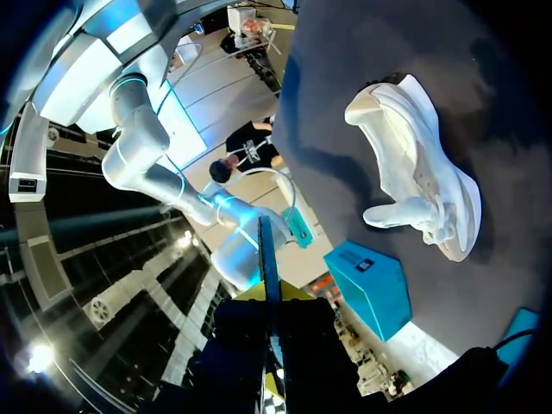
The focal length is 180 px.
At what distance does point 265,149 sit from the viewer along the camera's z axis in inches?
63.77

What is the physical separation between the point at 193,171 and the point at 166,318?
13.052 feet

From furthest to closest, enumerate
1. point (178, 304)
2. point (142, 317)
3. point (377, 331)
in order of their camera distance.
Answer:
point (178, 304), point (142, 317), point (377, 331)

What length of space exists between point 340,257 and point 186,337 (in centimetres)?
516.1

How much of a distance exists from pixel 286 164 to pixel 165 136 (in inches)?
30.23

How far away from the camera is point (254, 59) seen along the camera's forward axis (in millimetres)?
1847

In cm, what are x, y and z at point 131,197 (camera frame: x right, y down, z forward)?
(-448.3, -42.1, 441.9)

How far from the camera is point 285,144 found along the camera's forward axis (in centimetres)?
83.2

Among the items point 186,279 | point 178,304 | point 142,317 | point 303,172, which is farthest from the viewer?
point 186,279

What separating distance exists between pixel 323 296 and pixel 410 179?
4.54m

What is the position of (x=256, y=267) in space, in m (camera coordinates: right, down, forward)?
(-0.036, 0.113, 0.353)

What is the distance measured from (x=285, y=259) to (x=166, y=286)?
3841 mm

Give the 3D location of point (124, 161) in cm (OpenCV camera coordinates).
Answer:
(-33.4, -11.1, 29.3)

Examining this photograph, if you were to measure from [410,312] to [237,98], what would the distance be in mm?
2642

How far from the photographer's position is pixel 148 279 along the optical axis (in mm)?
3656

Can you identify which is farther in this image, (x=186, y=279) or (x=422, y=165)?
(x=186, y=279)

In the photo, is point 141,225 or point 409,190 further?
point 141,225

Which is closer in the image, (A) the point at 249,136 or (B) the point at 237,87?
(A) the point at 249,136

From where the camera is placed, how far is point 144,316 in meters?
2.86

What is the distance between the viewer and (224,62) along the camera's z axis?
6.239 feet

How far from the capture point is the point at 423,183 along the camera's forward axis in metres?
0.14

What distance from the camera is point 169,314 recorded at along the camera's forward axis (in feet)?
12.01

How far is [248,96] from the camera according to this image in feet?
6.80
